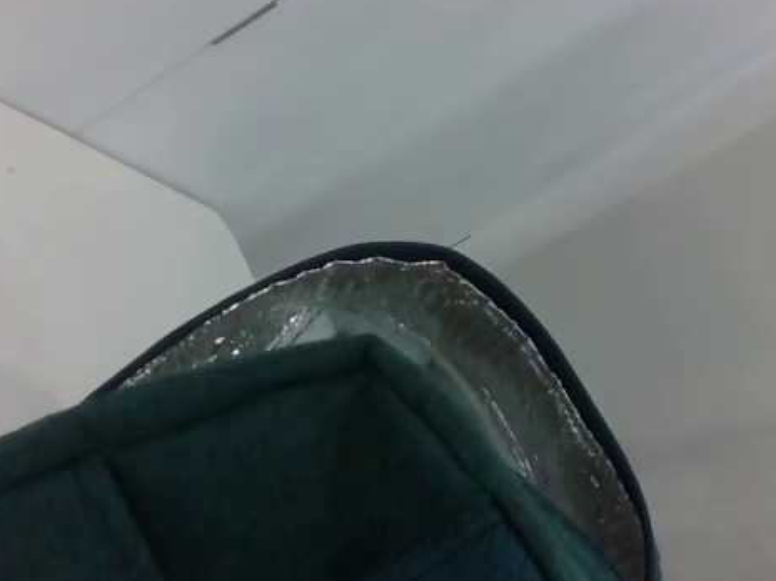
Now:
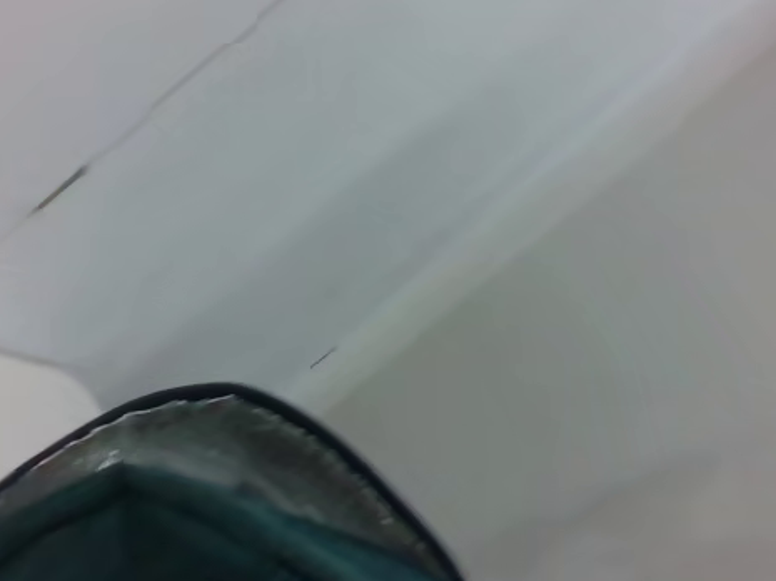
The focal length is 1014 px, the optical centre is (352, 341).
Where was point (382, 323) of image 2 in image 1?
[524, 219]
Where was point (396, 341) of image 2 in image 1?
[532, 241]
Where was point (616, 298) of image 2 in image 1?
[775, 235]
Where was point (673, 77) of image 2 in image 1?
out of view
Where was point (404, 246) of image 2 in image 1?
[567, 143]
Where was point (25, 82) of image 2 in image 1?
out of view
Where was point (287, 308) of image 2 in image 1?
[436, 187]
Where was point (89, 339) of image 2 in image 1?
[240, 185]
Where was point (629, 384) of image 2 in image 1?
[768, 328]
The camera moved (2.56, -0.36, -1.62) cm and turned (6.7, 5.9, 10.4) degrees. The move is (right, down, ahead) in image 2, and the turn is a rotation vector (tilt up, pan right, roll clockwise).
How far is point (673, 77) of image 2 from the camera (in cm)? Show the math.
In image 1: out of view, so can't triangulate
Depth by eye ≈ 123.1 cm
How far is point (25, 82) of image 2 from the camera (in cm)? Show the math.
In image 1: out of view, so can't triangulate
Depth by eye ≈ 49.0 cm
